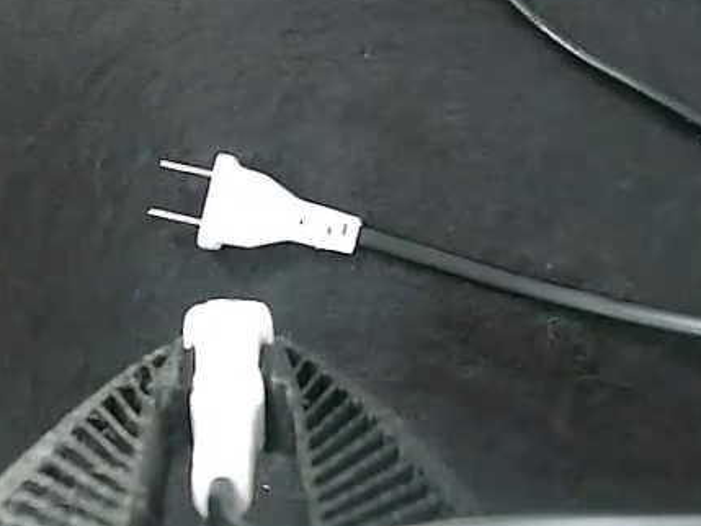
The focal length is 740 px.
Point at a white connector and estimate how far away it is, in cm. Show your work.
Location: (224, 415)
Edges: (190, 408), (265, 408)
Span in pixels = 265 - 190 = 75 px
Physical span ~ 1.2 cm
Depth = focal length * physical span / span in pixels = 740 * 1.2 / 75 = 11.8 cm
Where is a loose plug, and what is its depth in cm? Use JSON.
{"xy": [270, 222], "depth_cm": 18.3}
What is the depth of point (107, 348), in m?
0.194
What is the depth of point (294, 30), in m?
0.202
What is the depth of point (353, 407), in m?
0.112
